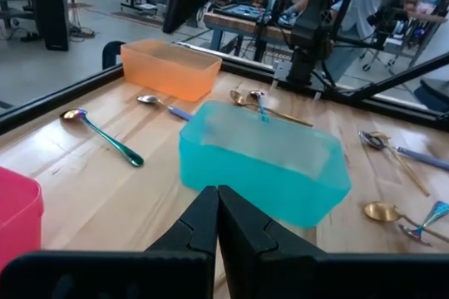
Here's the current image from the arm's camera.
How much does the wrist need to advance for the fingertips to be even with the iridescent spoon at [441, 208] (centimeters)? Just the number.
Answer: 21.9
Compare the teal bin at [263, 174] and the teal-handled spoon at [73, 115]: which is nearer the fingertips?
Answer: teal bin
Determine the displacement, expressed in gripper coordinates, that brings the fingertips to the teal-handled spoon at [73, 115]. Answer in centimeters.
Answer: 19.1 left, then 2.9 down, then 29.6 forward
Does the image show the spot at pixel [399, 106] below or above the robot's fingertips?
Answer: above
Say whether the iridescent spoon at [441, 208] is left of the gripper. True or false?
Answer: false
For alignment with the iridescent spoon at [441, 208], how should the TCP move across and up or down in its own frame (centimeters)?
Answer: 32.5 right, then 14.2 down
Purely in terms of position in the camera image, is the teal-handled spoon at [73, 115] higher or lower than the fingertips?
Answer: higher
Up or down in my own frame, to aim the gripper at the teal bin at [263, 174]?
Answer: down
